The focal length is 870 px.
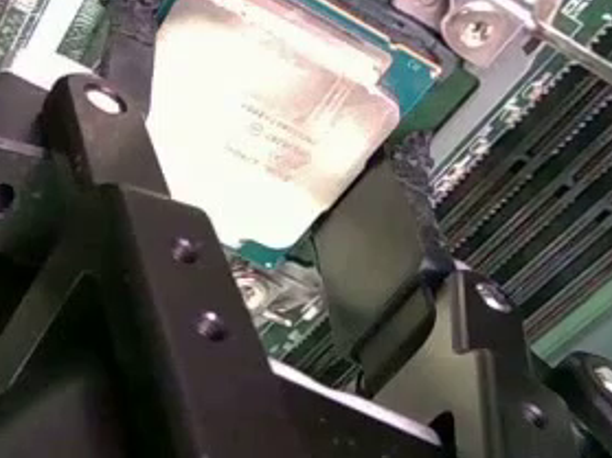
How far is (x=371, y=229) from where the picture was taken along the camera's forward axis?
14.6 centimetres

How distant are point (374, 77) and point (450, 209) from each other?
38 mm

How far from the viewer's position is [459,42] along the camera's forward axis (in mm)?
144

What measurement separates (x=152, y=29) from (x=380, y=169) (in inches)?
1.82

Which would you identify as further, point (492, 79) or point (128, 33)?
point (492, 79)

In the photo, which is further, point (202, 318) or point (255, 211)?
point (255, 211)

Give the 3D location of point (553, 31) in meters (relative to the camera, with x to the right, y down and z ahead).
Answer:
(0.038, -0.031, 0.139)

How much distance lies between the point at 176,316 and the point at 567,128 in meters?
0.104

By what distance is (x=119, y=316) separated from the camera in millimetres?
78

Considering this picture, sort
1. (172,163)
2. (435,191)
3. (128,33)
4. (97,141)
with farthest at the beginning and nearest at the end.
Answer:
(435,191), (172,163), (128,33), (97,141)

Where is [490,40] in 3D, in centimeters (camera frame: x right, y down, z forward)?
(2.9, -3.0, 14.3)

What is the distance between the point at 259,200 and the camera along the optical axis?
15.3 cm

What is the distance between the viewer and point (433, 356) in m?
0.115

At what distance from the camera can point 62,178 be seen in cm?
9.9

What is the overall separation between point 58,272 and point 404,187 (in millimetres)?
69

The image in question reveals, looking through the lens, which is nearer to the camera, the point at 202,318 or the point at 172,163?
the point at 202,318

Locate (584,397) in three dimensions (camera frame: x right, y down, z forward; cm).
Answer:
(3.5, 2.1, 11.7)

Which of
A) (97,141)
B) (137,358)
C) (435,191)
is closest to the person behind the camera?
(137,358)

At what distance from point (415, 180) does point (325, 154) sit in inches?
0.61

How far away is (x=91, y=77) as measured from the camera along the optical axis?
11.2 cm

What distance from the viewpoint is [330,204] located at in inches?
6.11

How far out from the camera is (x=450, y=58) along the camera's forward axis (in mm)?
147

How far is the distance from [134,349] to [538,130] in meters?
0.107
